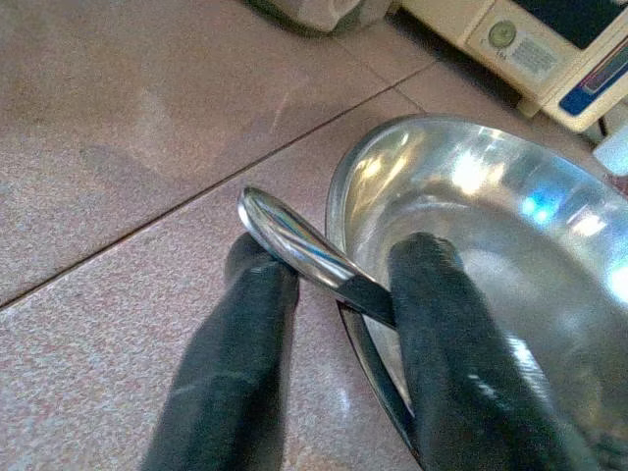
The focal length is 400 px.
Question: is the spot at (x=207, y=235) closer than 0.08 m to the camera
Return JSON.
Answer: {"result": false}

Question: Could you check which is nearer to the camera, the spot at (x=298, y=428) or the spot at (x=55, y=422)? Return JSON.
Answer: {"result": "spot at (x=55, y=422)"}

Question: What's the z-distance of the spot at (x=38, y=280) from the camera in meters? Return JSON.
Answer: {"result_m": 0.106}

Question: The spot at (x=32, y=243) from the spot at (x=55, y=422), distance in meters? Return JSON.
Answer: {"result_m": 0.049}

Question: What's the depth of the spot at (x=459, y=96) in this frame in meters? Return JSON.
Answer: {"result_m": 0.307}

